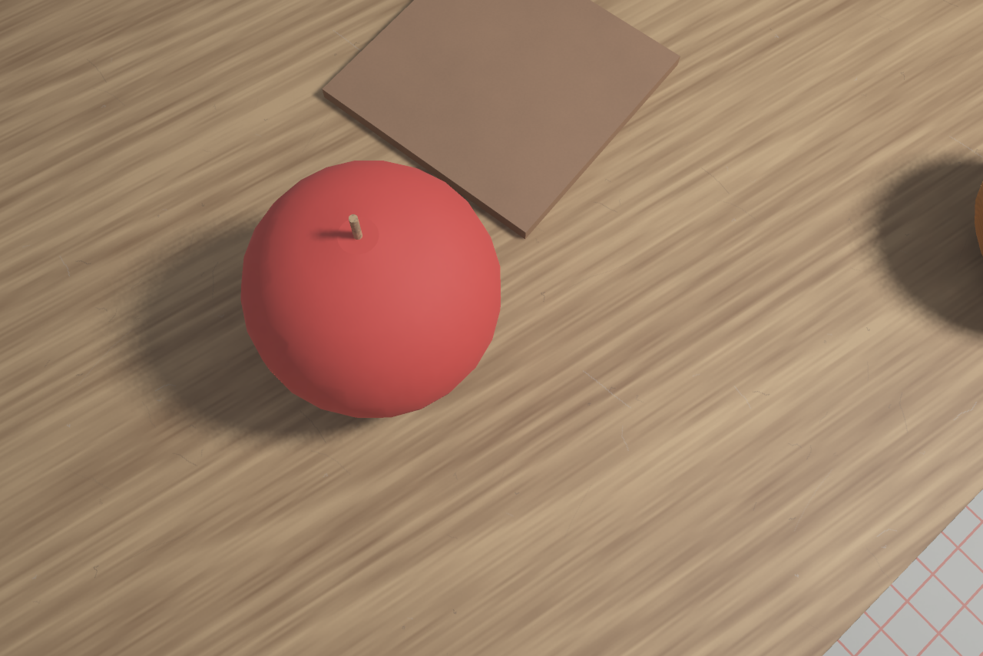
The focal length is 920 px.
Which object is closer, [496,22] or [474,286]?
[474,286]

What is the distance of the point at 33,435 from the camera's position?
1.020 ft

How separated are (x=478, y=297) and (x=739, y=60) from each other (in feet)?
0.575

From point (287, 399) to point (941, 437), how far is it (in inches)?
8.83

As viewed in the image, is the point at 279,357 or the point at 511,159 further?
the point at 511,159

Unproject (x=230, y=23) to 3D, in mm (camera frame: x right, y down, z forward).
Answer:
(-107, -124, 374)

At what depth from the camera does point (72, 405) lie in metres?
0.315

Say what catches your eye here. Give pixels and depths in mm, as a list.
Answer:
- tile [503,94]: 356 mm

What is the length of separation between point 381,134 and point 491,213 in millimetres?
54

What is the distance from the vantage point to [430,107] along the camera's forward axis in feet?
1.159

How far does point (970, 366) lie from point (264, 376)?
0.812 feet

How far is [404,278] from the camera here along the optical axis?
0.832 ft

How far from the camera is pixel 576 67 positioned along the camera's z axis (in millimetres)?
360

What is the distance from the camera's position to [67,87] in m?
0.362

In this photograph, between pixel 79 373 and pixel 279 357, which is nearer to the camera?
pixel 279 357

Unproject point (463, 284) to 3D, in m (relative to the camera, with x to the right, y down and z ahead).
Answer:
(-0.008, -0.012, 0.263)

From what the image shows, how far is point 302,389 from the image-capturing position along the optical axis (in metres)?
0.271

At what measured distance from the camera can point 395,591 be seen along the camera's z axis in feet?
0.961
